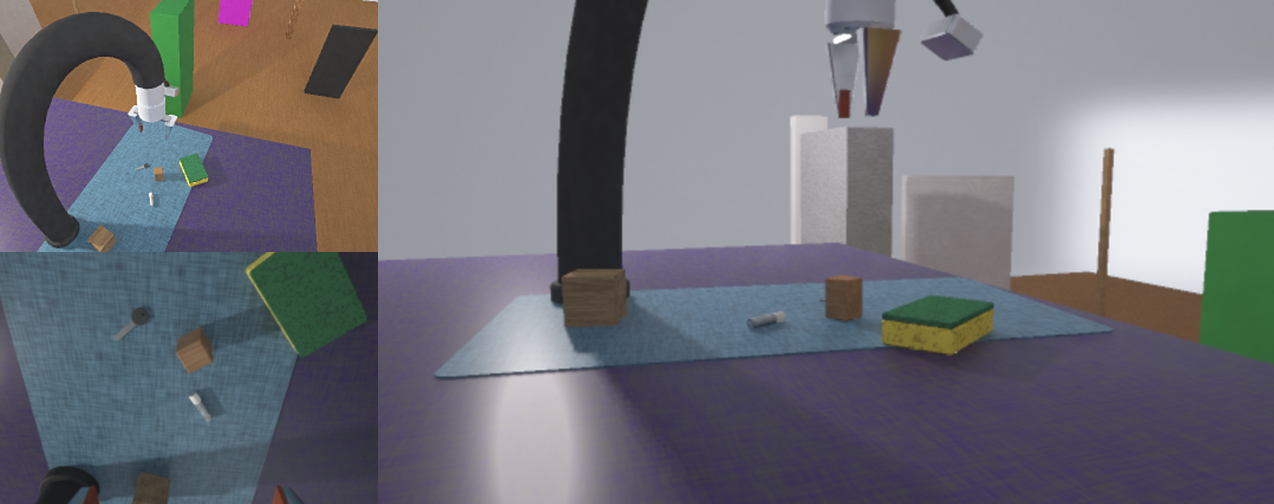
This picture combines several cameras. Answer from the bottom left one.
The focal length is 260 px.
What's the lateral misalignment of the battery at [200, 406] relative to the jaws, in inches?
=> 0.7 right
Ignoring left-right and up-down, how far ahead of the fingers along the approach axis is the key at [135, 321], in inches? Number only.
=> 8.1
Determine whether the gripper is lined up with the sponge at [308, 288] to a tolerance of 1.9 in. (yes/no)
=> No.
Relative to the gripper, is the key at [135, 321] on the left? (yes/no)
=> Yes.
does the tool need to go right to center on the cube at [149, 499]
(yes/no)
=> No.
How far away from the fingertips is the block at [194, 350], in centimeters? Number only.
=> 16.3
